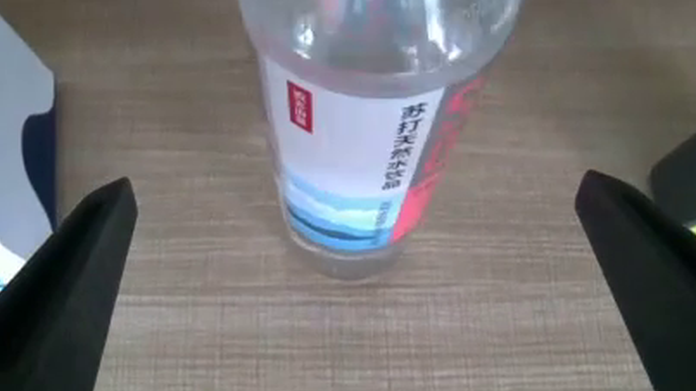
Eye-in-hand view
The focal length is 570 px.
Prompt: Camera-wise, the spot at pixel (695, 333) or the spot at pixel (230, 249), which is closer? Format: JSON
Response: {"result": "spot at pixel (695, 333)"}

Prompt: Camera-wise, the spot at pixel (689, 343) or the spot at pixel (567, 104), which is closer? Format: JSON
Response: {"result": "spot at pixel (689, 343)"}

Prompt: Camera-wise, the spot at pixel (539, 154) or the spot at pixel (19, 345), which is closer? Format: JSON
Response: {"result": "spot at pixel (19, 345)"}

